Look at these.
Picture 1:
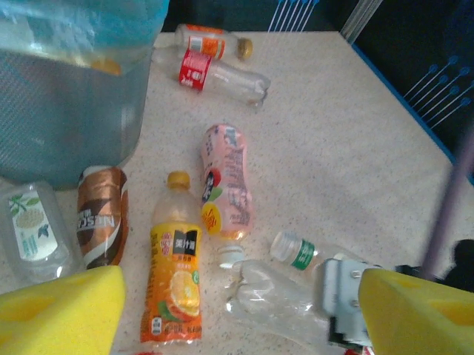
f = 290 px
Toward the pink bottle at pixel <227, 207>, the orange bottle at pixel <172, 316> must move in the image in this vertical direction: up.
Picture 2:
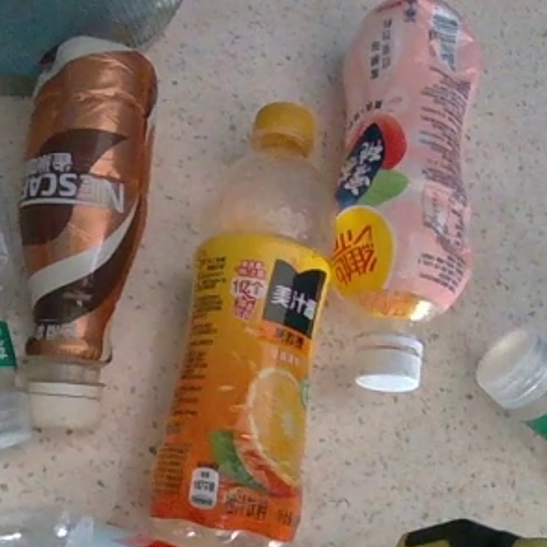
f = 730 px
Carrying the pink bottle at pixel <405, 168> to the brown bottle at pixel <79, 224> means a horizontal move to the left in the frame.
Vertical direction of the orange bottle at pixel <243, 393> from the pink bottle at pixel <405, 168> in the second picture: down
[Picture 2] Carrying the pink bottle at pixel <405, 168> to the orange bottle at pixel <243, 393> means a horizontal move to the left in the frame.
